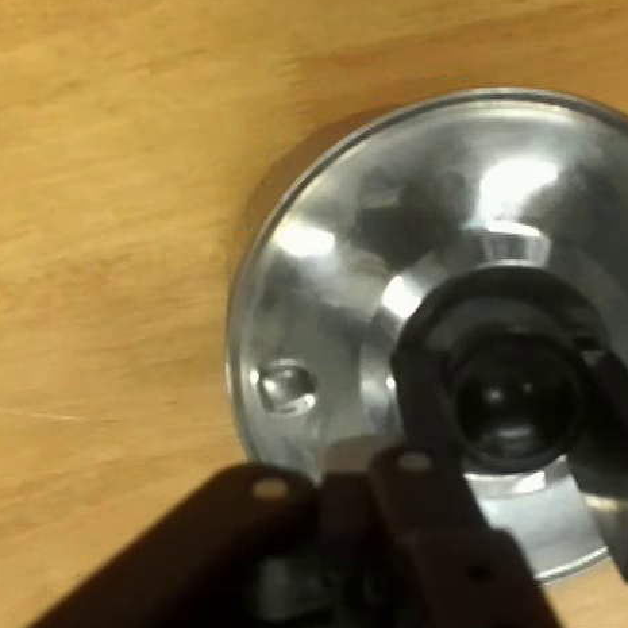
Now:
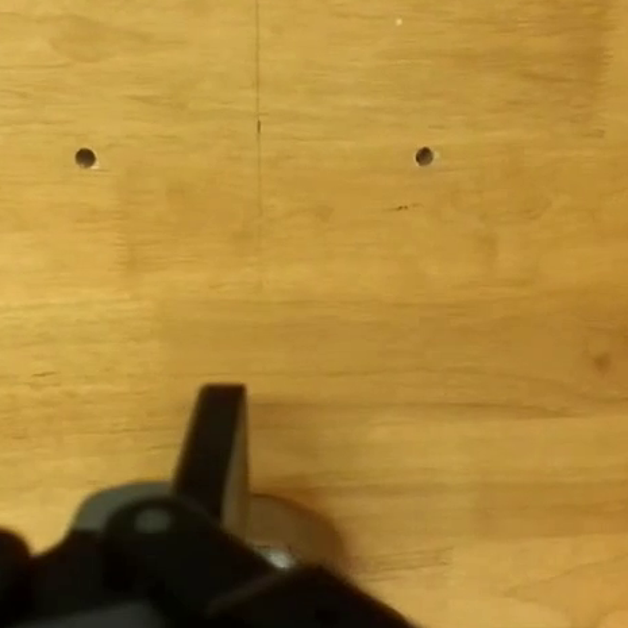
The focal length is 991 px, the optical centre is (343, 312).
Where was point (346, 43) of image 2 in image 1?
out of view
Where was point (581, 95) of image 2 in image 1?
out of view
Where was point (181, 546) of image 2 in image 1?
on the gripper
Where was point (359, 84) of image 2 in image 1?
out of view
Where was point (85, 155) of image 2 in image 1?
out of view
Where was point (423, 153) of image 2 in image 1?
out of view
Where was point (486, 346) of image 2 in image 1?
out of view
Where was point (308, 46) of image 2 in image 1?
out of view
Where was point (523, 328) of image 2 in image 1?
out of view
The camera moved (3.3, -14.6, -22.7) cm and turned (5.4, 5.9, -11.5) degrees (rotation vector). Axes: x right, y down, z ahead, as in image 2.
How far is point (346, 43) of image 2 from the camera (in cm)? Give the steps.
In image 1: out of view, so can't triangulate
Depth by eye ~ 45.3 cm
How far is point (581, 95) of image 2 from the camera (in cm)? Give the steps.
In image 1: out of view, so can't triangulate
Depth by eye ~ 47.5 cm
